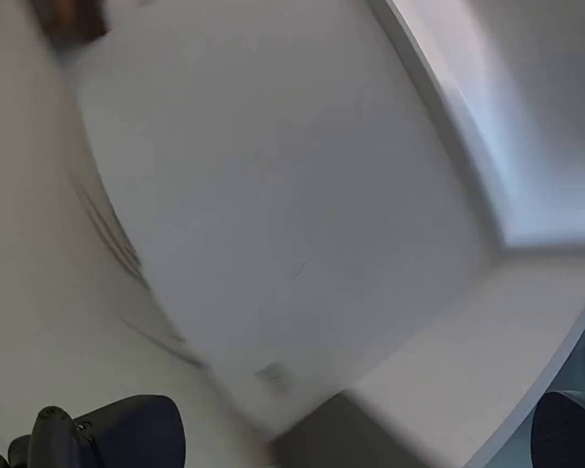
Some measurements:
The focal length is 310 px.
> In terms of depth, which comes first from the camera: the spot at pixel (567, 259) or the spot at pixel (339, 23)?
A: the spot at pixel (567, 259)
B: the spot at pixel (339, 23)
A
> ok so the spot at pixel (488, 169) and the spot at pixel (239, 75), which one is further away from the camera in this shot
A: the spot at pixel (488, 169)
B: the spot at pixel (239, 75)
A
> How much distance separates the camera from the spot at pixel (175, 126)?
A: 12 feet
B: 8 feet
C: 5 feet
C
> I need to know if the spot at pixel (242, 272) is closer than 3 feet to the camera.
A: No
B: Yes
A
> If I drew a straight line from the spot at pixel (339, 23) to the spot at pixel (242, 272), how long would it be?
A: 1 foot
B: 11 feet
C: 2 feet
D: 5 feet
D
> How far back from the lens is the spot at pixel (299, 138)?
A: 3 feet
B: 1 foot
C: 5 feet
C
